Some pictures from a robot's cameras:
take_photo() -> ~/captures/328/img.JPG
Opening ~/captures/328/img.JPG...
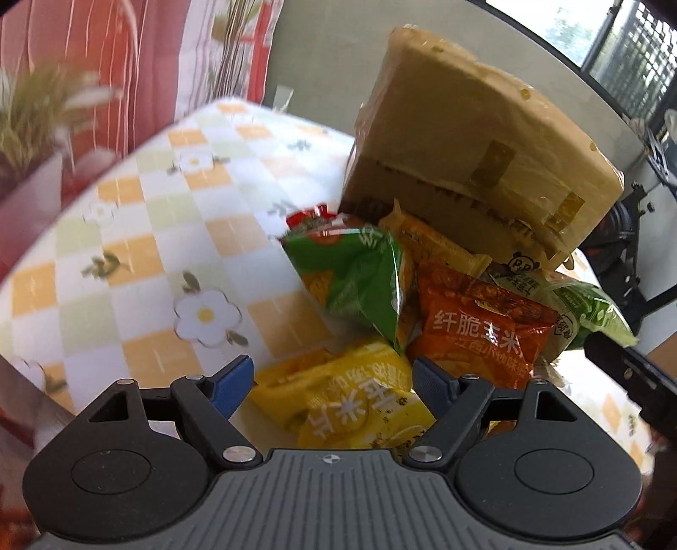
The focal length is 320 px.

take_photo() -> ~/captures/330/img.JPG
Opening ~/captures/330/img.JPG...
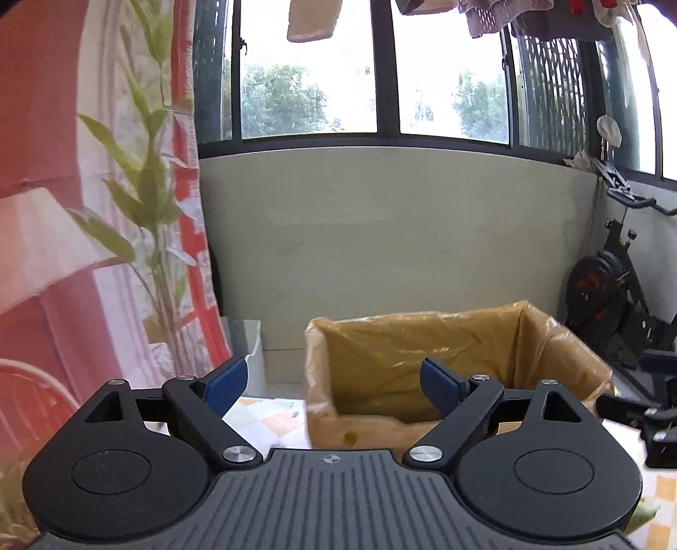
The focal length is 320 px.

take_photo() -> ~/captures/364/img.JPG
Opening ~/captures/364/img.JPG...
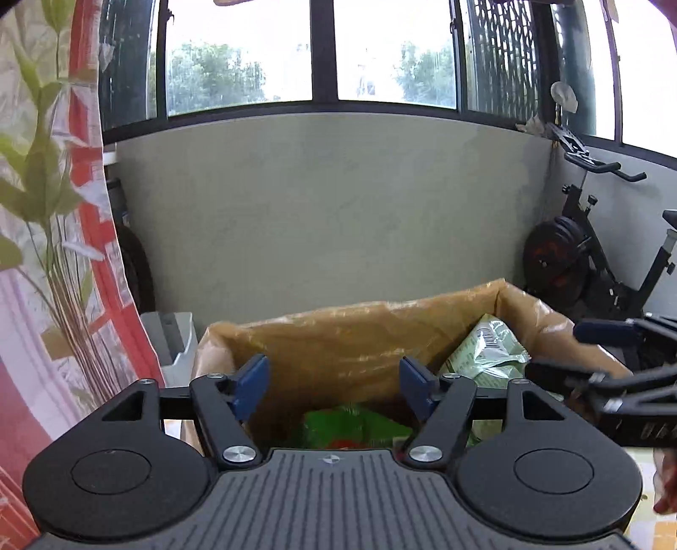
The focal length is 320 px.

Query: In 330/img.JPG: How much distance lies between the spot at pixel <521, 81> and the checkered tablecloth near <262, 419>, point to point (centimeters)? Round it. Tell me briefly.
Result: Approximately 211 cm.
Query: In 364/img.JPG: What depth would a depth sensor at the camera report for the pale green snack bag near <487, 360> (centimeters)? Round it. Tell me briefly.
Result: Approximately 26 cm.
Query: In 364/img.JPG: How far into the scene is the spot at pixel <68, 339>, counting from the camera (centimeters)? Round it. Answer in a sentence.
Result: It's roughly 38 cm from the lens.
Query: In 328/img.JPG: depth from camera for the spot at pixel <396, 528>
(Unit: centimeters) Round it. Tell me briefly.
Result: Maybe 4 cm.
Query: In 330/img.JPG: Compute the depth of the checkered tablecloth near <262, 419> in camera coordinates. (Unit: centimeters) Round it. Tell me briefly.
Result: 51 cm or so.
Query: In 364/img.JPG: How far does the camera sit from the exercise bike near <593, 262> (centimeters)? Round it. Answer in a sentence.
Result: It's 116 cm away.
